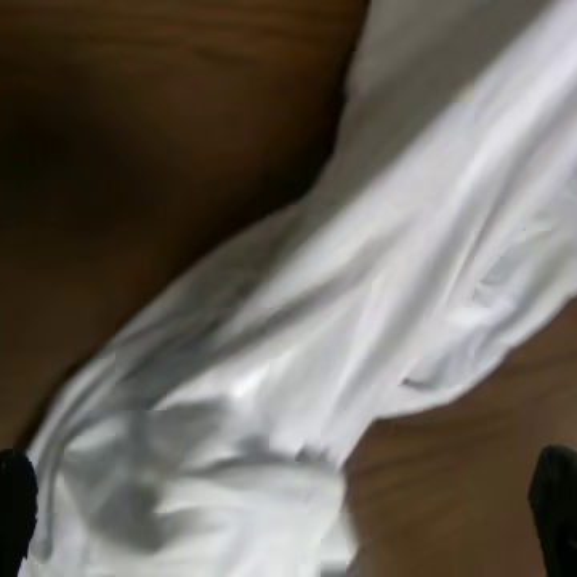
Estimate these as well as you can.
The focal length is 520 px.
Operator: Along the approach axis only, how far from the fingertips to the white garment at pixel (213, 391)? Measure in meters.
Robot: 0.137
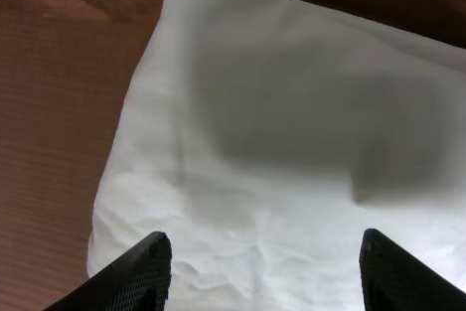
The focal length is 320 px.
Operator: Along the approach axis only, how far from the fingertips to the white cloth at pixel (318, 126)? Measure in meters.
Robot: 0.049
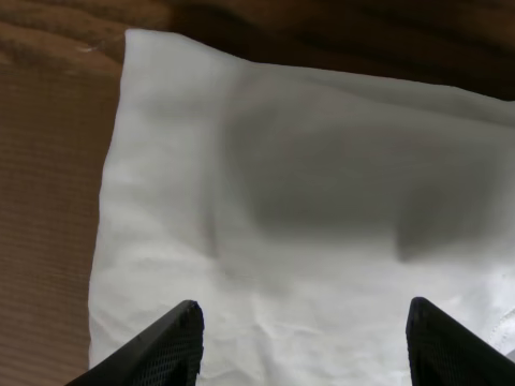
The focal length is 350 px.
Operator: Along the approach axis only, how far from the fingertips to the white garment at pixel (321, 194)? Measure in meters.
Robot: 0.045
